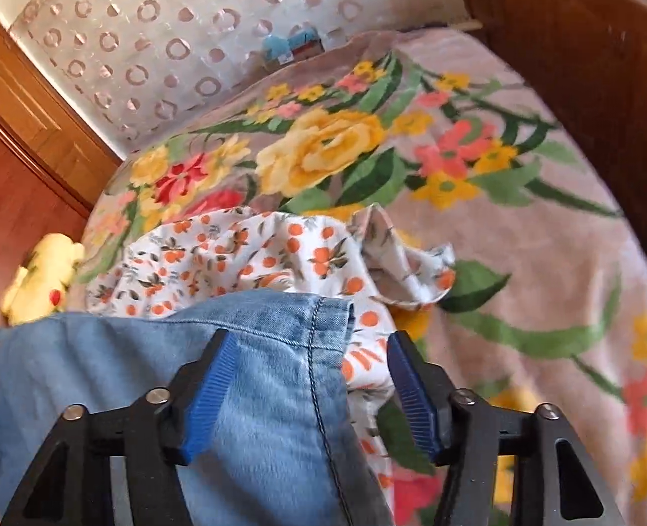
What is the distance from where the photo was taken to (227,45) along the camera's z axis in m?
1.30

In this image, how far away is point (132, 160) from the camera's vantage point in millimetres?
1000

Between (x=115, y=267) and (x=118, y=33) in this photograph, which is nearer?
(x=115, y=267)

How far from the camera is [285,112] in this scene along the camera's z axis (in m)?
0.72

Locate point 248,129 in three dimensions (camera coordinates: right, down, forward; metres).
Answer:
(-0.198, -0.354, 0.756)

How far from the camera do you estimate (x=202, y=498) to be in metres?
0.10

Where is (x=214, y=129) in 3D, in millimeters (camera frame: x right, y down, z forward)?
(-336, -413, 859)

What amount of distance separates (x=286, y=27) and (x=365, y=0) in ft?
1.42

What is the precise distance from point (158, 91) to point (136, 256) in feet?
4.94

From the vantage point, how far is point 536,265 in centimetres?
29.6

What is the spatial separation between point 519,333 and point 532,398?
0.234ft

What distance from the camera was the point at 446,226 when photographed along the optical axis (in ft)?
1.23

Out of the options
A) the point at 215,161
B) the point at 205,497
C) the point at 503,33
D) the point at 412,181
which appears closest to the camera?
the point at 205,497

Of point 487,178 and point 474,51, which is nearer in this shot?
point 487,178

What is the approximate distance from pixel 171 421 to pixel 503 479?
0.927 ft

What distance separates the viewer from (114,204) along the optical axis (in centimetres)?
86.3

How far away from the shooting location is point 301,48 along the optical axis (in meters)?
1.23

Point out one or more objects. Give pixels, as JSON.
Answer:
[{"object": "orange-dotted white cloth", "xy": [263, 256]}]
